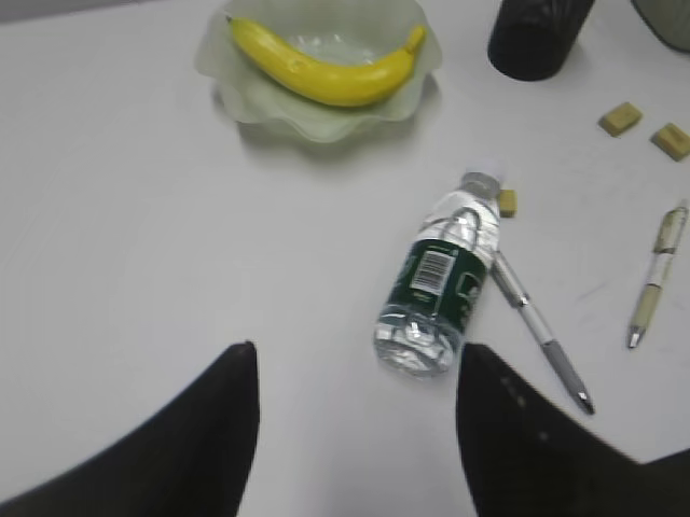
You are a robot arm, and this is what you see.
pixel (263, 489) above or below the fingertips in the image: Below.
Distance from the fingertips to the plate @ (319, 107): 417 mm.
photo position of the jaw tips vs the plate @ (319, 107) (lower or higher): Lower.
